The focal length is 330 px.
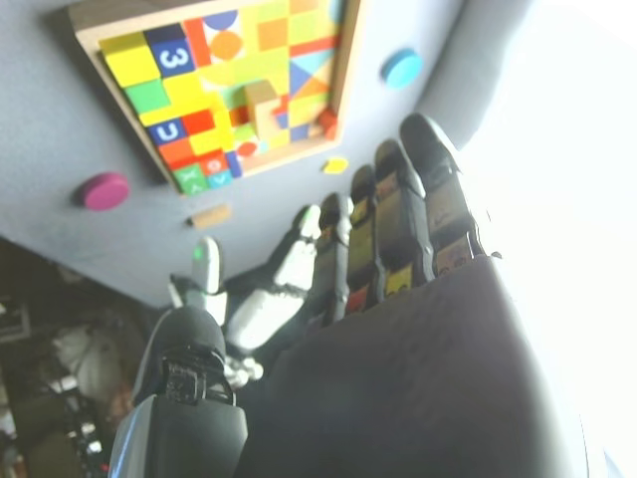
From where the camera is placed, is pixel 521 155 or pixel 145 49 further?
pixel 521 155

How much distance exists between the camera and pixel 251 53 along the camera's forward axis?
316 millimetres

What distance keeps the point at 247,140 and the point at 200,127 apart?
0.254 ft

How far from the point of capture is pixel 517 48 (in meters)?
0.426

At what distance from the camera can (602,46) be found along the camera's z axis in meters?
0.348

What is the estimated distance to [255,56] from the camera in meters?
0.322

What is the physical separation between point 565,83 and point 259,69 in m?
0.373

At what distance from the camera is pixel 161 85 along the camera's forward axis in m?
0.284

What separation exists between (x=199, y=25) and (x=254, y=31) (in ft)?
0.165

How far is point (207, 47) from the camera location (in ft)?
0.940

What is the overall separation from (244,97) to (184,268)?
37.6cm

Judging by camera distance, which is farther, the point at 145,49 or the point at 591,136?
the point at 591,136

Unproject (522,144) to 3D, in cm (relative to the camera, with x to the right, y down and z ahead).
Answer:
(28.3, -17.1, 51.0)

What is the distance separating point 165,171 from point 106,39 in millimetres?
157

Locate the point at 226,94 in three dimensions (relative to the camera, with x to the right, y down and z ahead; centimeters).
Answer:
(-11.8, -16.6, 33.9)

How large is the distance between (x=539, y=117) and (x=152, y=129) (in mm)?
494

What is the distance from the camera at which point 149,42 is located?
0.252m

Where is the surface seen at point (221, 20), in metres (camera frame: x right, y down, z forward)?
(-0.100, -0.196, 0.273)

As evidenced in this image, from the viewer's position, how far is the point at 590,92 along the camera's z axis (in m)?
0.385

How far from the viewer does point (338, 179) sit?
0.646 m
